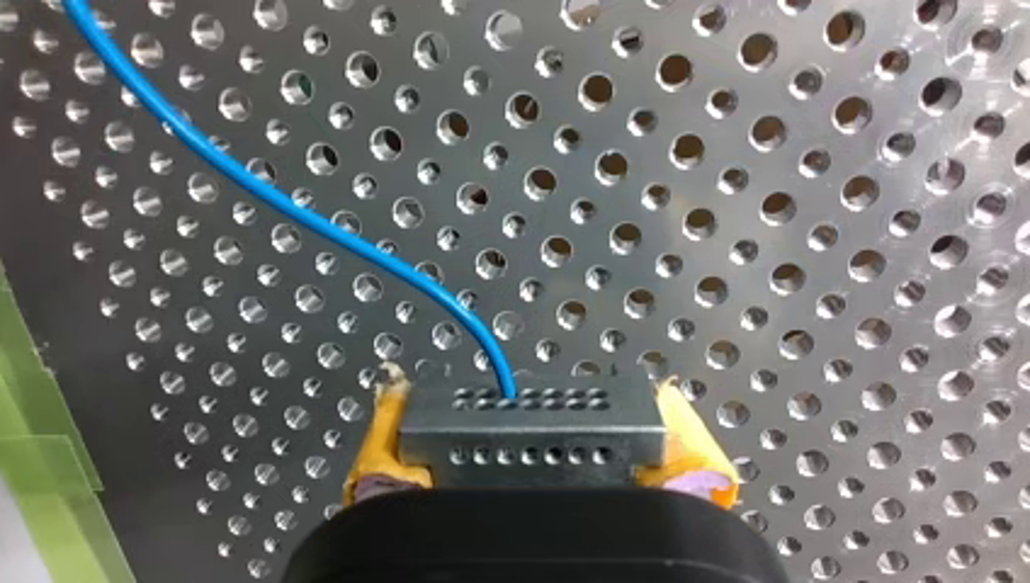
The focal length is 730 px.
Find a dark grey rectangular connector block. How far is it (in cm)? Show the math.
Position in the image: (567, 436)
Edge pixels: (401, 434), (663, 430)
Span in pixels = √((663 − 401)² + (434 − 430)²) = 262 px
Actual span ≈ 3.9 cm
Depth = focal length × actual span / span in pixels = 730 × 3.9 / 262 = 10.9 cm
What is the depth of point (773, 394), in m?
0.215
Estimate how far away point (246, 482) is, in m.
0.263
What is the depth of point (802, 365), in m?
0.210
